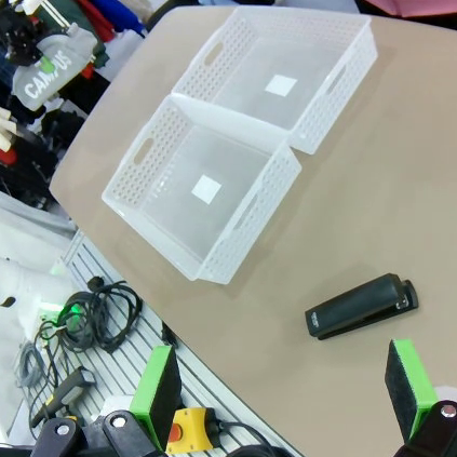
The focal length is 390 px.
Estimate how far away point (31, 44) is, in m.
0.549
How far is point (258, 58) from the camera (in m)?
0.656
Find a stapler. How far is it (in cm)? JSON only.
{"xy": [363, 306], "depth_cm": 38.2}
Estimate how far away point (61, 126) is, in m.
2.951
